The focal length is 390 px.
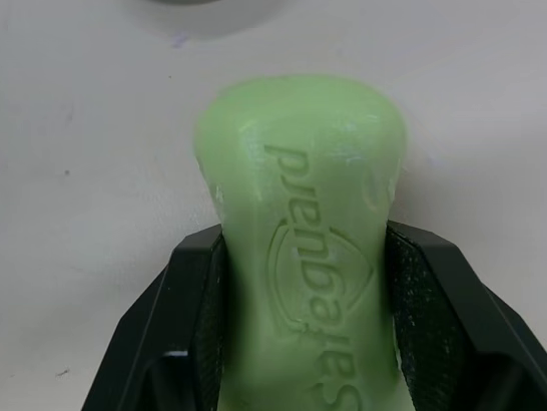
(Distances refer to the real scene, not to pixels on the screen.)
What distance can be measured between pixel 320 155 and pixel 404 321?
0.120ft

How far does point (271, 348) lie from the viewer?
7.8 cm

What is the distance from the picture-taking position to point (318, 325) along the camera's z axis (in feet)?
0.256

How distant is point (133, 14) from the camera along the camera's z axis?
114mm

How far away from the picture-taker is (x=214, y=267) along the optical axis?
75mm

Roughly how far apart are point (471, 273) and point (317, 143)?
1.46 inches

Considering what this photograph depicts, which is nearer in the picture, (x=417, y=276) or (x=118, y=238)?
(x=417, y=276)

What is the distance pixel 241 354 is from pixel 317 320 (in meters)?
0.017

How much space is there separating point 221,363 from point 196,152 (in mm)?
49

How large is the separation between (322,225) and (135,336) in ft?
0.131

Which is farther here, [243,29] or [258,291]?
[243,29]

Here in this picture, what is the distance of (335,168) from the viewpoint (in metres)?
0.079

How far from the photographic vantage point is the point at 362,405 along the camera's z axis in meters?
0.078

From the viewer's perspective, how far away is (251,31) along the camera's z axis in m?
0.110

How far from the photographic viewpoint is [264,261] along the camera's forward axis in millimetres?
80

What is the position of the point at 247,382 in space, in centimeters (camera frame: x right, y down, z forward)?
(-0.5, 3.6, 7.8)

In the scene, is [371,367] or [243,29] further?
[243,29]

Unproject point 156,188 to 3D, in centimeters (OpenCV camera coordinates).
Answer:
(-3.1, -0.4, 10.3)

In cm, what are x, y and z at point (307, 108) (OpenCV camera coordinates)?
(0.7, -2.1, 8.4)

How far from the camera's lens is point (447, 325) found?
0.062m
